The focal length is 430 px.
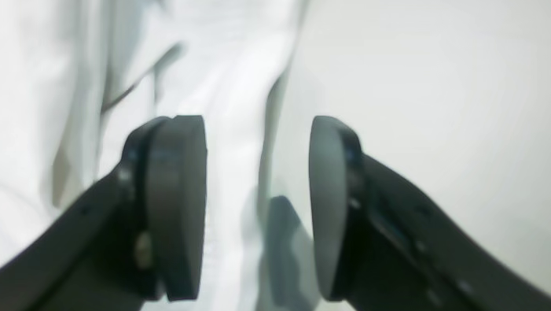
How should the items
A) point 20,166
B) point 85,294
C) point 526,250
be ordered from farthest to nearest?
point 20,166, point 526,250, point 85,294

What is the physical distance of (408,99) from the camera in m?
0.14

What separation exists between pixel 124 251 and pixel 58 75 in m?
0.13

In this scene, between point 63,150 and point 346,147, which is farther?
point 63,150

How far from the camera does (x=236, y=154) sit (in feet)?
0.52

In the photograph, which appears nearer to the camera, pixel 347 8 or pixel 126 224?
pixel 126 224

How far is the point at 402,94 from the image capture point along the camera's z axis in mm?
142

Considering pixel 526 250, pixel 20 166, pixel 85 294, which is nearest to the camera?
pixel 85 294

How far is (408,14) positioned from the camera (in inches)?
5.75

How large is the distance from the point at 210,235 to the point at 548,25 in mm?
129

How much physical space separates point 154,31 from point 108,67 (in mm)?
27

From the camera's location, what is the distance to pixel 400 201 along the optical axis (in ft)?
0.26

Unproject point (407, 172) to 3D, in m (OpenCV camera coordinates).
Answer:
(0.042, 0.005, 0.138)

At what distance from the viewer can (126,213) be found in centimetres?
8.4

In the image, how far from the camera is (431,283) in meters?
0.06

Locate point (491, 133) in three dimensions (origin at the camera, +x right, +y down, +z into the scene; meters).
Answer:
(0.065, -0.007, 0.129)

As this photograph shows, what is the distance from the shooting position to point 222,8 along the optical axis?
0.18 metres

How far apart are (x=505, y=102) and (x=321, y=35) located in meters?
0.07

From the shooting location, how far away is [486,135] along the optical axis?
129 mm

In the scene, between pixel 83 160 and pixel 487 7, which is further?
pixel 83 160

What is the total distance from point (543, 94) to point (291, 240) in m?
0.09

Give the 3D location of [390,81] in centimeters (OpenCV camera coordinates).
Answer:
(3.8, -2.4, 14.4)

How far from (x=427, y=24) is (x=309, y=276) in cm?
9.3
